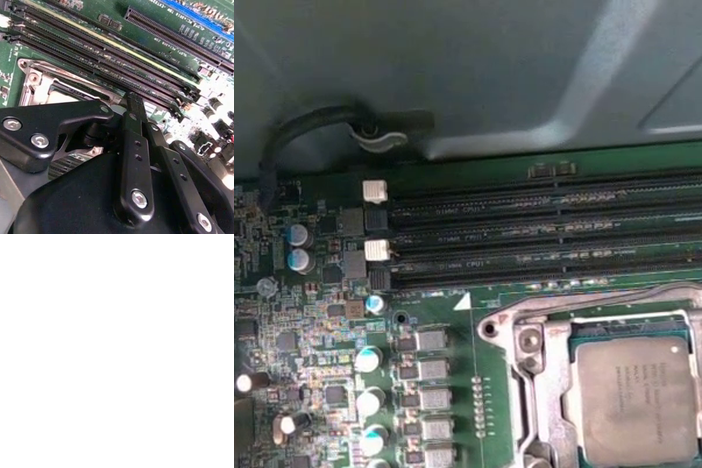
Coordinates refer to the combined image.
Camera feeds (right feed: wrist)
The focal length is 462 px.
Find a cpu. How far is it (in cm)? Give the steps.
Pixel: (637, 402)
Opposite edges: (566, 404), (695, 399)
Apparent size = √((695 - 566)² + (404 - 399)²) = 129 px
Real size ≈ 4.3 cm
Distance = focal length · real size / apparent size = 462 · 4.3 / 129 = 15.4 cm
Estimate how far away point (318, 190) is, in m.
0.17
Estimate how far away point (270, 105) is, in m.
0.13
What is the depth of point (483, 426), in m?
0.17
